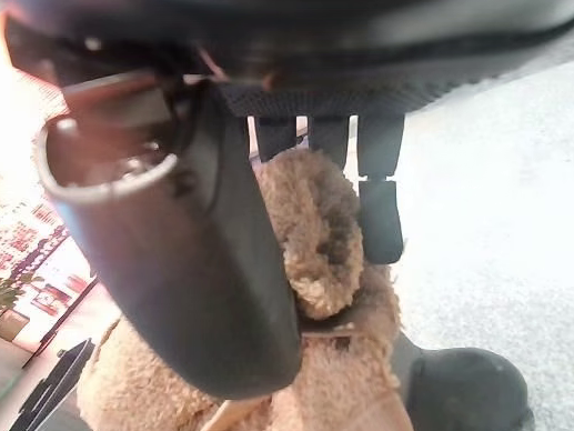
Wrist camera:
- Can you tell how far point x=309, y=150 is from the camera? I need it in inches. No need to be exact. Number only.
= 4
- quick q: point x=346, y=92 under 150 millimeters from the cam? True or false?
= True
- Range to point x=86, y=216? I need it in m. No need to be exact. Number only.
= 0.06
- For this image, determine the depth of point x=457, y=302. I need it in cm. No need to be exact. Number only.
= 51
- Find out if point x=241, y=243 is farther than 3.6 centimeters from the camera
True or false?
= True
